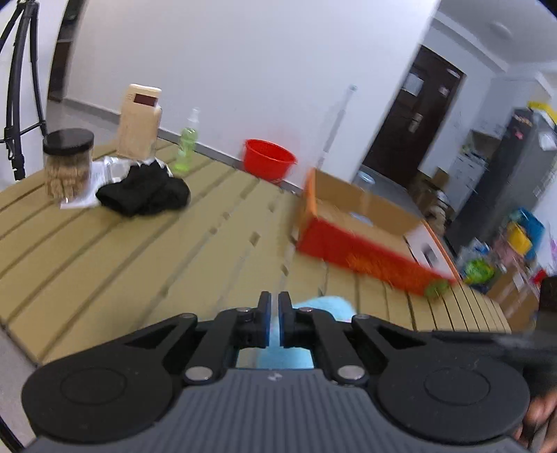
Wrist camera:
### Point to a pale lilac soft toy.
pale lilac soft toy not found

### Where in the image can you see the black cloth?
(143, 192)

### Is a black lid in the frame? Write 1 for yes and 0 for no.
1

### What depth would a depth sensor at the camera report for the point at (486, 155), in inches?
approximately 95.3 inches

### What depth would a depth sensor at the camera report for the slatted wooden table at pixel (139, 251), in inches?
approximately 11.5 inches

